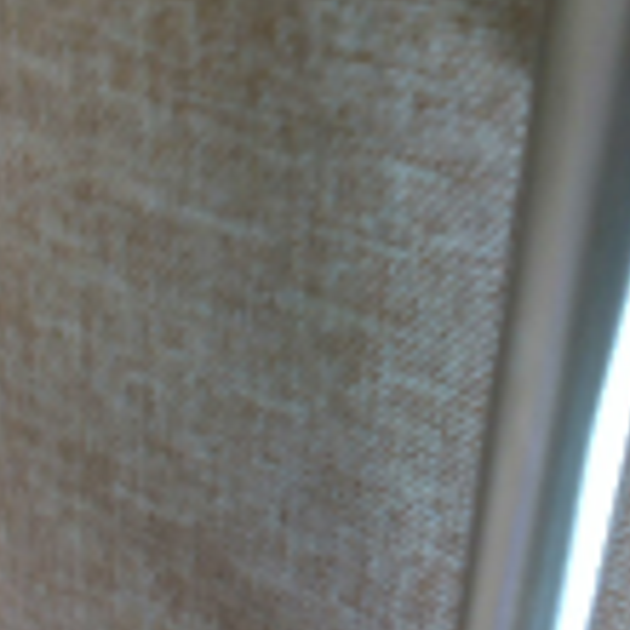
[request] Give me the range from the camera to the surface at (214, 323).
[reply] approximately 0.105 m
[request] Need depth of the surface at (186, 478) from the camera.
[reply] approximately 0.116 m
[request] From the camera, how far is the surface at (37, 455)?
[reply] approximately 0.127 m
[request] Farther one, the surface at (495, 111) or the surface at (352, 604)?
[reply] the surface at (352, 604)
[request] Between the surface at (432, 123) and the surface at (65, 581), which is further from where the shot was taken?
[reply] the surface at (65, 581)
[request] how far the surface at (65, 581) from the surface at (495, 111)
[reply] approximately 0.102 m
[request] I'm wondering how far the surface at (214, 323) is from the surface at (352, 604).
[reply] approximately 0.040 m
